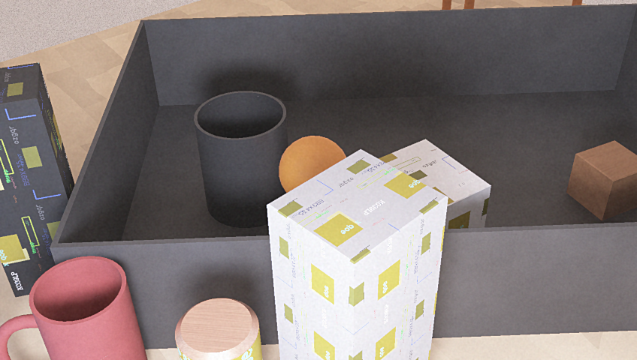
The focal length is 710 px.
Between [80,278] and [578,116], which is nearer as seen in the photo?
[80,278]

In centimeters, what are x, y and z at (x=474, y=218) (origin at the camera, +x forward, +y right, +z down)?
(67.8, 15.0, 3.7)

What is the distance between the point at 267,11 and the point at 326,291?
0.83 m

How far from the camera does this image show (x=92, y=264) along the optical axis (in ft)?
1.74

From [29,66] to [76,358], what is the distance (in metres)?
0.25

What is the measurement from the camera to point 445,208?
0.40 meters

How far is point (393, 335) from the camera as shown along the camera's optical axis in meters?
0.43

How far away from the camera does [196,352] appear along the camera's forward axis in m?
0.43

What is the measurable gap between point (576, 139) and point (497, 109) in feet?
0.35

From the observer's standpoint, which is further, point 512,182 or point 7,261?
point 512,182

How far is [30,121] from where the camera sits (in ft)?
1.82

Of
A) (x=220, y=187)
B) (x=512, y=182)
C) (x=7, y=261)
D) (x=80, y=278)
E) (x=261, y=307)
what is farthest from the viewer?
(x=512, y=182)

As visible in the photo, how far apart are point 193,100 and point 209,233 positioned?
0.26 meters

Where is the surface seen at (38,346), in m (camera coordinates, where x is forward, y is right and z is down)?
(0.605, -0.240, 0.143)

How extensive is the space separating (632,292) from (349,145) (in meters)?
0.36

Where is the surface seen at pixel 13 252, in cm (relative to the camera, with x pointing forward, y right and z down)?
(62.1, -26.8, 6.4)

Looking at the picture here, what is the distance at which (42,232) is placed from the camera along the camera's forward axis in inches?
24.32

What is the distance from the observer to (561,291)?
57.3cm

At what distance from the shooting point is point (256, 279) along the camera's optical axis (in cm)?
55.4

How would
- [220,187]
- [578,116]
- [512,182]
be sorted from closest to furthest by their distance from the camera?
[220,187] < [512,182] < [578,116]

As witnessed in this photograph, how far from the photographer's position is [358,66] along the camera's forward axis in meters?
0.89

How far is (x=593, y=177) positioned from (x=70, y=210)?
49.4cm
